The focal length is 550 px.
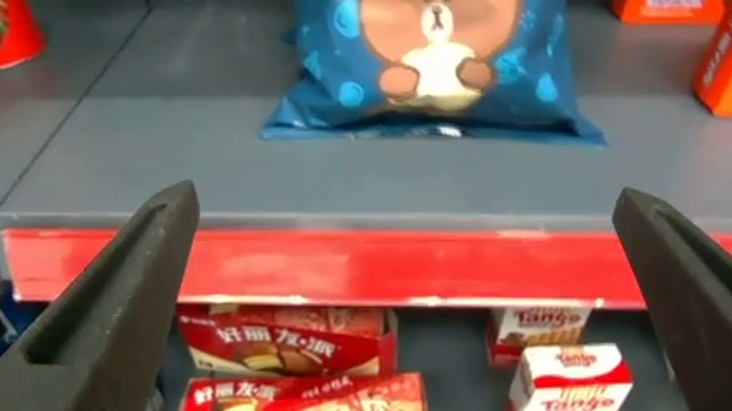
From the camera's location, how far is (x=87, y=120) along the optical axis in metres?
0.377

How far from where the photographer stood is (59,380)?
0.074m

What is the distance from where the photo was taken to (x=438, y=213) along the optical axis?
0.298 m

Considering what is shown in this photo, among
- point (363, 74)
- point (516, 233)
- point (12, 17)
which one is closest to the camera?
point (516, 233)

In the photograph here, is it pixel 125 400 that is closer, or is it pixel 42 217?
pixel 125 400

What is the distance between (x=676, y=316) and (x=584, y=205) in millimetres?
214

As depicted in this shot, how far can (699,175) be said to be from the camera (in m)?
0.319

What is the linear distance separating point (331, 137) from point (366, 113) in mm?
31

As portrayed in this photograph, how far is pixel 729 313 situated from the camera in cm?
8.5

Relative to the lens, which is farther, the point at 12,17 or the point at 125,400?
the point at 12,17

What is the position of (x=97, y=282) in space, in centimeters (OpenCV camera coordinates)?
(-4.5, 1.3, 9.1)

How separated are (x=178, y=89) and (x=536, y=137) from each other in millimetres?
258

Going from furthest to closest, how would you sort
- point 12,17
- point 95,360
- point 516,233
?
1. point 12,17
2. point 516,233
3. point 95,360

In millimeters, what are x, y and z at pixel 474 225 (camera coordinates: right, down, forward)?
(58, 11, 292)

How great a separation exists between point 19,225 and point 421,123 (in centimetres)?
24.1

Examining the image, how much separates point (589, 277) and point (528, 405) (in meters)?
0.304

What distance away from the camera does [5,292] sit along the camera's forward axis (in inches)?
12.27

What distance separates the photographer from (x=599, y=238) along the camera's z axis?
287 millimetres

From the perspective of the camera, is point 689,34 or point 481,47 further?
point 689,34

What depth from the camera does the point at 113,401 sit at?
0.082 m

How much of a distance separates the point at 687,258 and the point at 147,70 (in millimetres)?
420

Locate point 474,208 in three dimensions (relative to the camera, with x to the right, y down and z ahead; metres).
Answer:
(0.060, 0.002, 0.301)

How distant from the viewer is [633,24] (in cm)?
48.4
